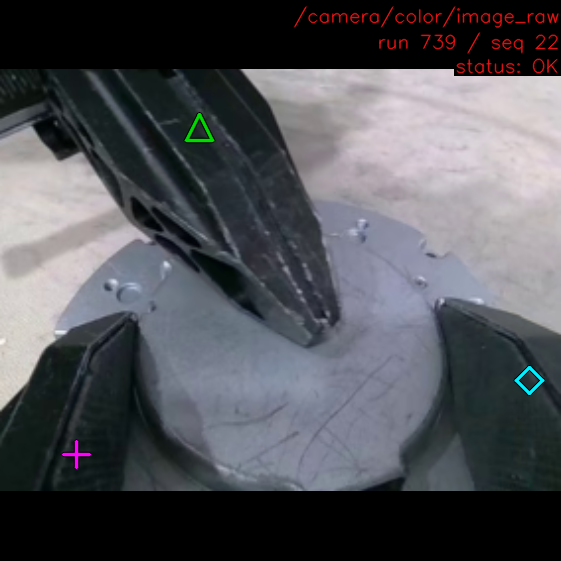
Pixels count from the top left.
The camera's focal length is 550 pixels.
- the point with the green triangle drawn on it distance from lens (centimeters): 9.7
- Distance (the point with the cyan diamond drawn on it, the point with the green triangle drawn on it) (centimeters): 6.6
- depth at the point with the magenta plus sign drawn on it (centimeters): 6.5
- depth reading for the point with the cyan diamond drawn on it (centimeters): 7.3
